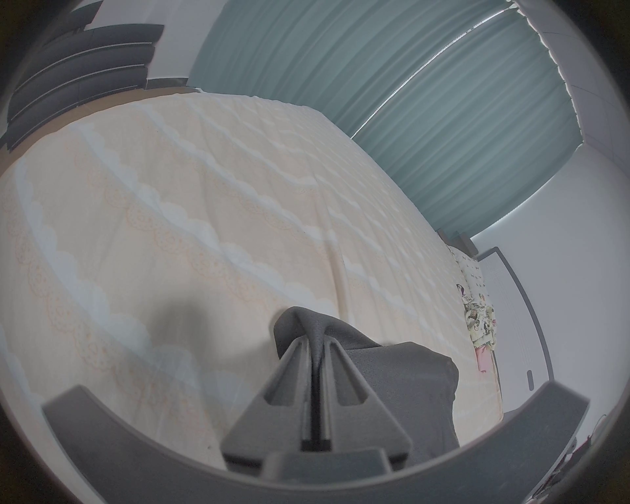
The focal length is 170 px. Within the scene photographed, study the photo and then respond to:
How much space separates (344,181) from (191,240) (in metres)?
0.317

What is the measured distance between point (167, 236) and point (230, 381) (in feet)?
0.310

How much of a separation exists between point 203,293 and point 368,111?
5.060 feet

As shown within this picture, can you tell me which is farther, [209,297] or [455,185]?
[455,185]

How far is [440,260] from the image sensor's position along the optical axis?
672 millimetres

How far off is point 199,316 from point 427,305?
0.364 meters

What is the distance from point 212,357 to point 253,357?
2.3 cm

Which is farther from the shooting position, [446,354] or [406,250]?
[406,250]

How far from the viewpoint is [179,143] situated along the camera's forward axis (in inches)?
4.95

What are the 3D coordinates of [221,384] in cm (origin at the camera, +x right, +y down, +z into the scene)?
(-4.8, 6.9, 6.8)

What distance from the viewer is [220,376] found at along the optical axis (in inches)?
2.76

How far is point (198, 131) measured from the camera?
0.150m

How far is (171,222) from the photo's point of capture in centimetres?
9.3

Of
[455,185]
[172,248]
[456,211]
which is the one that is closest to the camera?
[172,248]

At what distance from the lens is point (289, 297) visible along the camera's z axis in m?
0.124

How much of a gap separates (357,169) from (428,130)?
3.873ft

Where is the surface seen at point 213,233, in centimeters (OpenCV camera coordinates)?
(-7.1, -1.3, 11.1)

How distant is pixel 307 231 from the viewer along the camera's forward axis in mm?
176

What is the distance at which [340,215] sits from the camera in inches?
9.46

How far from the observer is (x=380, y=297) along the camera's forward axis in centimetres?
19.8

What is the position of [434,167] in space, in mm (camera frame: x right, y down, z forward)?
(1066, -747, 1207)

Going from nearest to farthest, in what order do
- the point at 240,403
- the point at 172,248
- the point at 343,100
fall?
the point at 240,403 → the point at 172,248 → the point at 343,100

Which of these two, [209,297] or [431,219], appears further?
[431,219]
